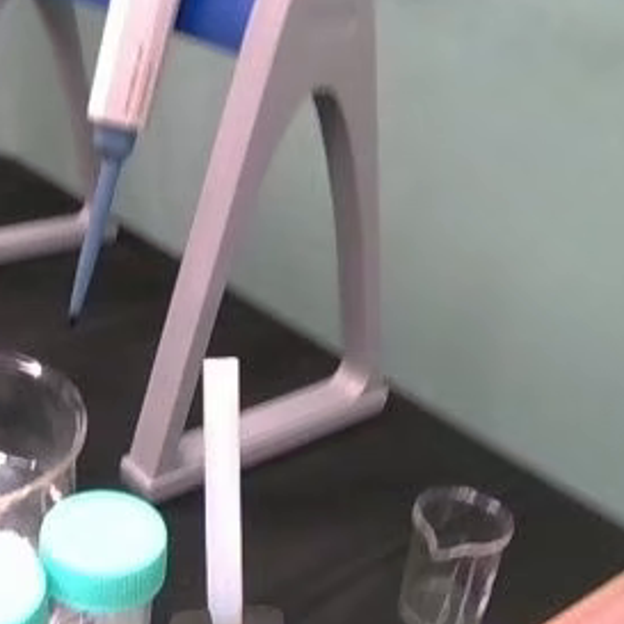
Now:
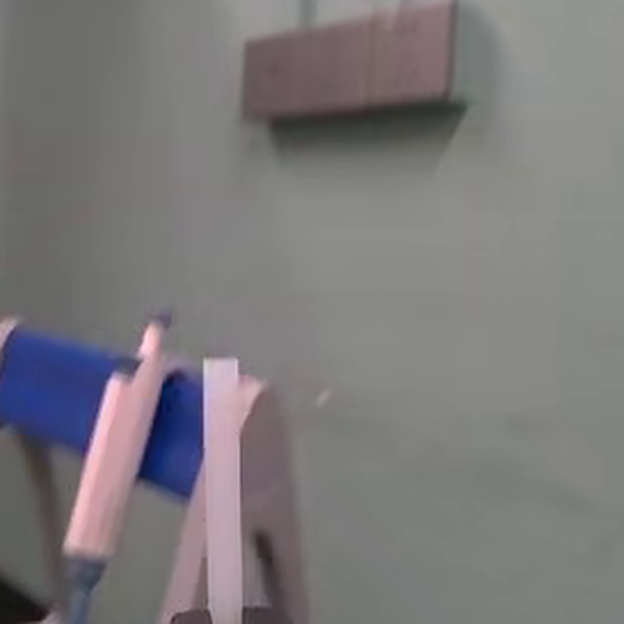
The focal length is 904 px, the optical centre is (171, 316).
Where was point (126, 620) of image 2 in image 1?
[171, 220]
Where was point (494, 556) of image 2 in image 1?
[585, 143]
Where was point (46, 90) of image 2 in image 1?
out of view
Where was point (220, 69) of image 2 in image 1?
out of view
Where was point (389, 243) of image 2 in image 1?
out of view
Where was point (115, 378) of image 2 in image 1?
out of view
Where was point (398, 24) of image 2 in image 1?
out of view
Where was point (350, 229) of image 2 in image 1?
out of view
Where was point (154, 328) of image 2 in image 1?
out of view
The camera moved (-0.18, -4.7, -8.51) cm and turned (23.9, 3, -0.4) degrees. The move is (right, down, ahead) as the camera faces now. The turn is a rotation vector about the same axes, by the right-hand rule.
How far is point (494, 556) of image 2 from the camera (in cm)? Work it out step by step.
In image 1: (585, 143)
Lens distortion: small
With the camera's turn undone = (585, 143) rotated by (-23.9, -3, 0.4) degrees = (532, 528)
Shift in x = 532 - 494 = 38 px
Pixels from centre = 532 - 171 = 361 px
Depth = (focal length * move right - pixels from centre * move ahead) / shift = (904 * (-0.18) - 361 * (-8.51)) / 38 = (-162.72 - (-3072.11)) / 38 = 2909.39 / 38 = 76.6 cm
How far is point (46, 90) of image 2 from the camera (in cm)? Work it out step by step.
In image 1: out of view, so can't triangulate
Depth by eye: about 134.6 cm
